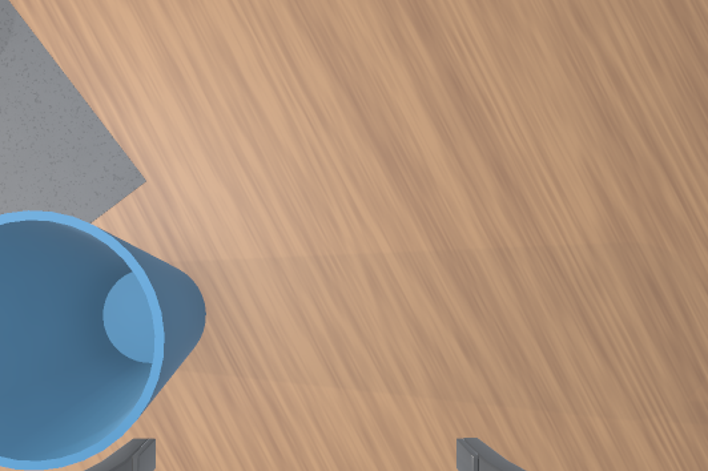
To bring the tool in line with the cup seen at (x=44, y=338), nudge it left.
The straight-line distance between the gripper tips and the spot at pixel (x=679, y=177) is 256 millimeters.
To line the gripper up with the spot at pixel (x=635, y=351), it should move 181 millimeters to the right and 16 millimeters up.
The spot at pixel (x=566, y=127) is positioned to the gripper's right.
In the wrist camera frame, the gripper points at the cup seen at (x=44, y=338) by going up.
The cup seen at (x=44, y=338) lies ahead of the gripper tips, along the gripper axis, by 56 millimeters.
